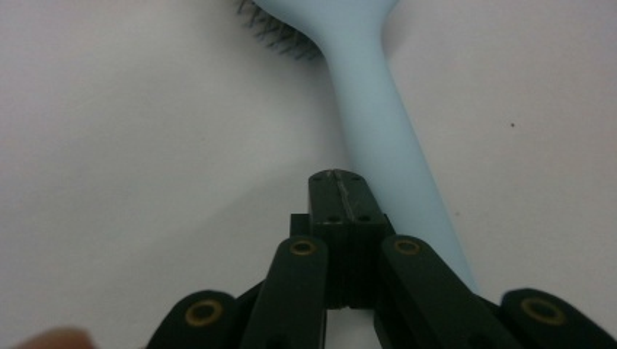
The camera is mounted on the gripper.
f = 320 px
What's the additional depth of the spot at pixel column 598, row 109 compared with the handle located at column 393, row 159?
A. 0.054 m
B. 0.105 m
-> A
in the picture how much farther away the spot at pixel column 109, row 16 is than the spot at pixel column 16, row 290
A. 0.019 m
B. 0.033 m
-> B
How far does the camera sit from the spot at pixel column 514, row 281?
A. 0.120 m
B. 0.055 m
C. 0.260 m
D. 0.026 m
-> A
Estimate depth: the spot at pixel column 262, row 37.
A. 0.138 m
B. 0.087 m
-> A
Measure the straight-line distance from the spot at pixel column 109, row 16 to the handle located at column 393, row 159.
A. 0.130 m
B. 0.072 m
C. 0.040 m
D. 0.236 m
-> A
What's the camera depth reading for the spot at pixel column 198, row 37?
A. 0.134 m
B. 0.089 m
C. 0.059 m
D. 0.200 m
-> A
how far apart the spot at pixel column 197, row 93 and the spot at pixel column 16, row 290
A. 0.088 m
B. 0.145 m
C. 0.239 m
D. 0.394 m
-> A
